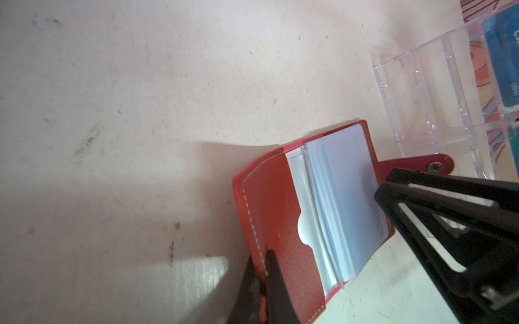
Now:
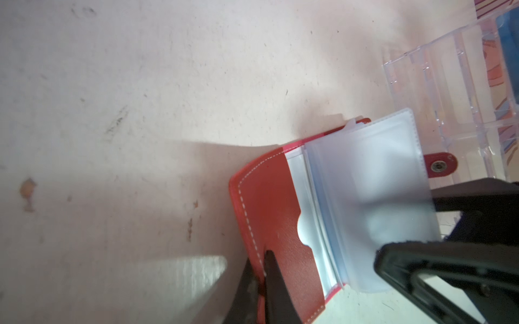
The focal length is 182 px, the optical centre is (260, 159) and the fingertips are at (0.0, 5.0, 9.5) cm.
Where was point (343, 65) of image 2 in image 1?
[333, 71]
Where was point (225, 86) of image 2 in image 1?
[209, 98]
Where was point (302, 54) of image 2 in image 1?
[290, 61]
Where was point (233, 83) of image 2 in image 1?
[217, 94]
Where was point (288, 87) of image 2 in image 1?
[276, 96]
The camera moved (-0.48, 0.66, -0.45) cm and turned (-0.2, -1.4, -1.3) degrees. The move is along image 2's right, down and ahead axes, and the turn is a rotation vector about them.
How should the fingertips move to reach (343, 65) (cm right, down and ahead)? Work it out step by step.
Match in image 1: (333, 71)
Lens distortion: small
Without the rotation = (333, 71) rotated by (0.2, 1.4, 1.3) degrees = (340, 71)
Disparity in y = 71 - 65 = 6 px, too small to triangulate
Depth by eye ≈ 15.3 cm
Right of the camera ≈ 7.0 cm
Down from the camera ≈ -7.4 cm
Offset = (right, down, depth) - fingertips = (7.0, -7.4, 15.3) - (0.0, 5.0, 9.5) = (7.0, -12.4, 5.8) cm
Between the fingers? no
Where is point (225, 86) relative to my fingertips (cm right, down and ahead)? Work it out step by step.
Match in image 1: (209, 98)
Lens distortion: small, but non-square pixels can throw off triangulation
Depth by eye ≈ 9.8 cm
Right of the camera ≈ -1.9 cm
Down from the camera ≈ -3.7 cm
Offset = (right, down, depth) - fingertips = (-1.9, -3.7, 9.8) - (0.0, 5.0, 9.5) = (-1.9, -8.7, 0.3) cm
Between the fingers? no
